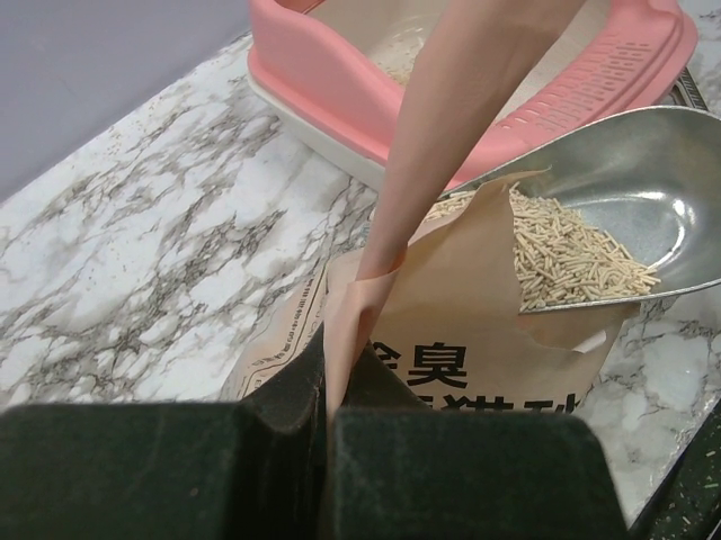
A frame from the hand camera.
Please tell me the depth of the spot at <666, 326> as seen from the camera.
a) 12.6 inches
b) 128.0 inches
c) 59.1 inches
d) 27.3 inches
a

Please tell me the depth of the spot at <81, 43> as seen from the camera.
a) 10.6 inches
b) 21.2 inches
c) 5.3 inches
b

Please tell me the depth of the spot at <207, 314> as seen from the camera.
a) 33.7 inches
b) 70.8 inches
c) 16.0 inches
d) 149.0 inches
c

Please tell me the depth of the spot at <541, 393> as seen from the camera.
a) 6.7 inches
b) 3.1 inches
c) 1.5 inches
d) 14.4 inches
a

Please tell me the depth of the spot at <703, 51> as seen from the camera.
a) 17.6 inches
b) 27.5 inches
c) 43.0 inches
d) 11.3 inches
a

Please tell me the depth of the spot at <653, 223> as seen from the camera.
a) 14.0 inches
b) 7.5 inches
b

